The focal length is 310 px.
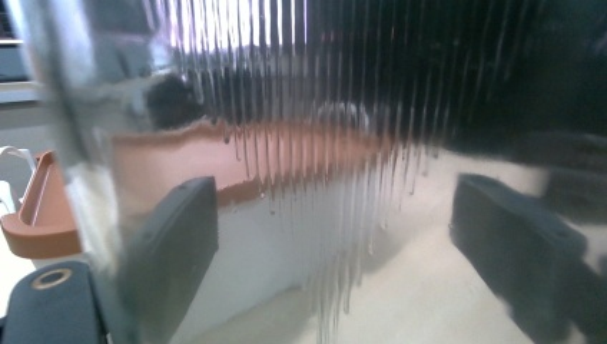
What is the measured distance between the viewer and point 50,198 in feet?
0.606

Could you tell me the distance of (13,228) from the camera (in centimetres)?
13.9

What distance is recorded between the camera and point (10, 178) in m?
1.154

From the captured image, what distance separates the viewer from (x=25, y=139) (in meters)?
1.167

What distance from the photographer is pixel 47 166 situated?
23.8 centimetres
